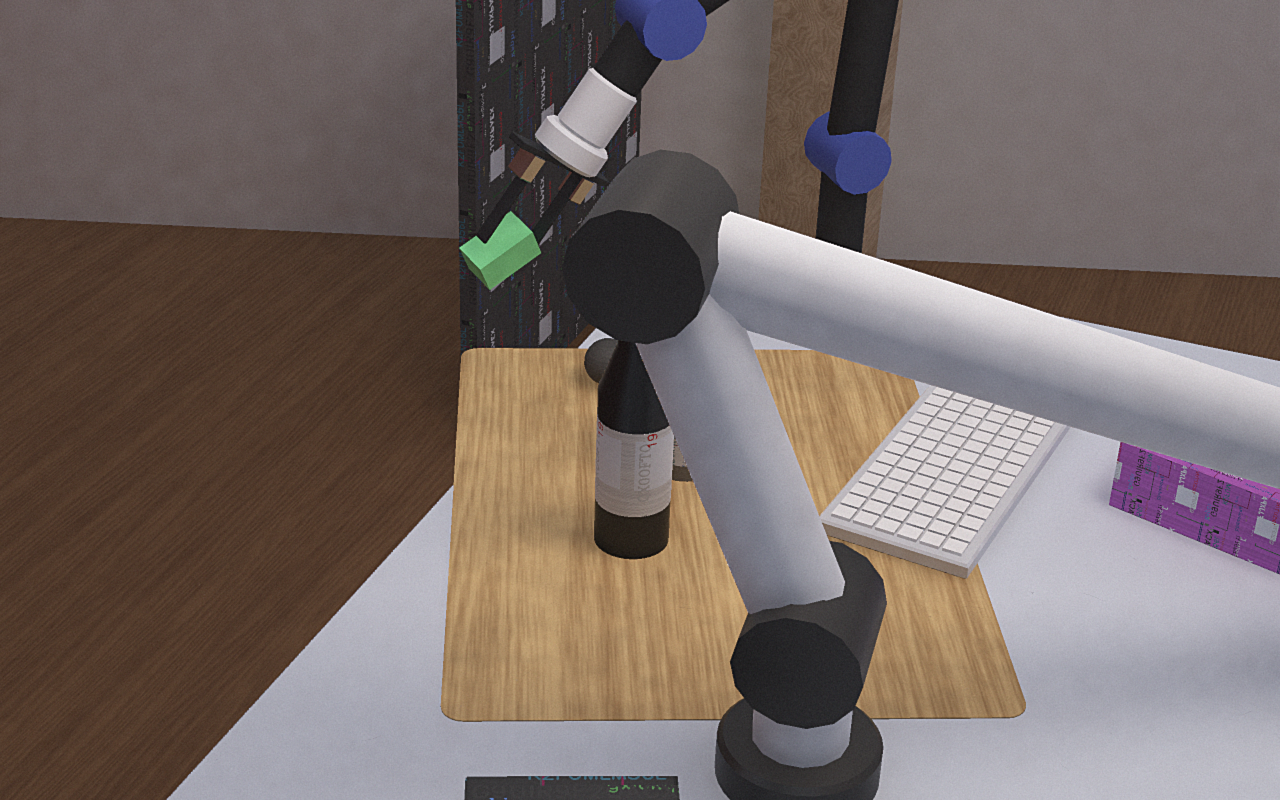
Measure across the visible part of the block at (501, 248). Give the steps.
Actual size ≈ 6.4 cm
Endpoints: (472, 270), (529, 229)
Size in the image = sqrt((529 - 472)^2 + (270 - 229)^2) = 70 px
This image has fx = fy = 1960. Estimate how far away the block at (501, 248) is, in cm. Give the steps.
Depth = focal length * actual size / size in the image = 1960 * 6.4 / 70 = 179.2 cm
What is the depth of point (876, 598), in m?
1.268
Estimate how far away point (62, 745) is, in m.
2.747
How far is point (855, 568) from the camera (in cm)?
126.8
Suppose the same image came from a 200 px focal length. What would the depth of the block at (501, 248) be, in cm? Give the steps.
Depth = focal length * actual size / size in the image = 200 * 6.4 / 70 = 18.3 cm
